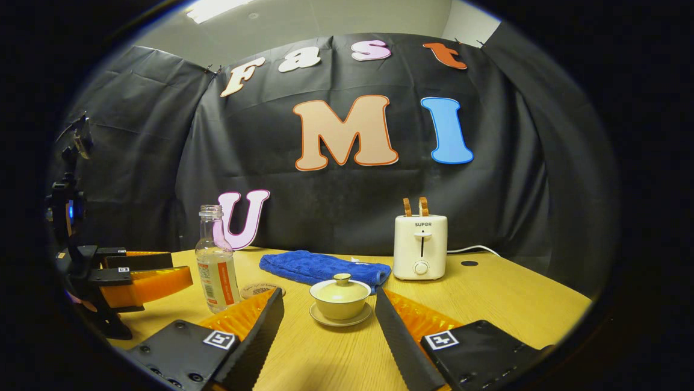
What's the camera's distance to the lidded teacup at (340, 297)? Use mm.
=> 238 millimeters
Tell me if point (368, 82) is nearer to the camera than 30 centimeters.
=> no
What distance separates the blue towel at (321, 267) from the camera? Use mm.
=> 474 millimeters
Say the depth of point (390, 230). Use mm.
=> 715 millimeters
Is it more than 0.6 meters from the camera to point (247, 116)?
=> yes
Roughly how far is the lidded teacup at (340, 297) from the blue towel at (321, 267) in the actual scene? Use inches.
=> 9.8 inches
